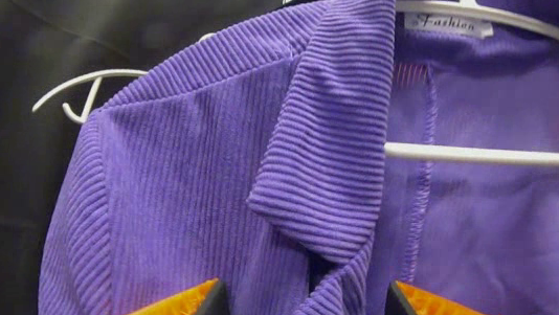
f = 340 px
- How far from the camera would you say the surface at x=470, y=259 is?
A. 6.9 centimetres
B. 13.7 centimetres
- B.
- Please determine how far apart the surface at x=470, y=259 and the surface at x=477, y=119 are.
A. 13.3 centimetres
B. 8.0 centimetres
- B.
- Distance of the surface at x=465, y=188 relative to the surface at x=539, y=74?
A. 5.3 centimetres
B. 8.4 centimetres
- B.
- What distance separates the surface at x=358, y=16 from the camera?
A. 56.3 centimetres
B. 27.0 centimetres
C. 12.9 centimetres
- C.
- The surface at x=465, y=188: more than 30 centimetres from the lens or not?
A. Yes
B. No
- B.
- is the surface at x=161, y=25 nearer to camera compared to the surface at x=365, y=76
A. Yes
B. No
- B.
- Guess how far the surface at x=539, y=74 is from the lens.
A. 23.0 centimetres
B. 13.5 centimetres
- B.
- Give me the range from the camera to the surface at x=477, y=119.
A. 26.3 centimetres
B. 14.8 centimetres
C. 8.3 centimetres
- B.
